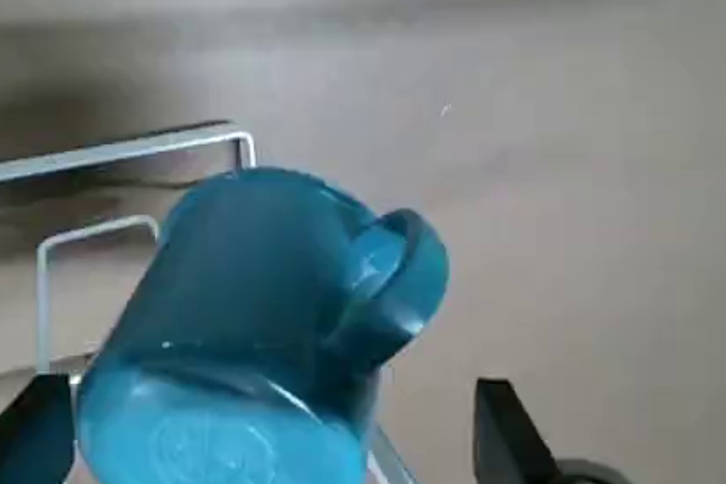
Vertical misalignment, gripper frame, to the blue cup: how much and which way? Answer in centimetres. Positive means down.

-1.1

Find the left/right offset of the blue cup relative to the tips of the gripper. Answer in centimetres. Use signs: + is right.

-0.8

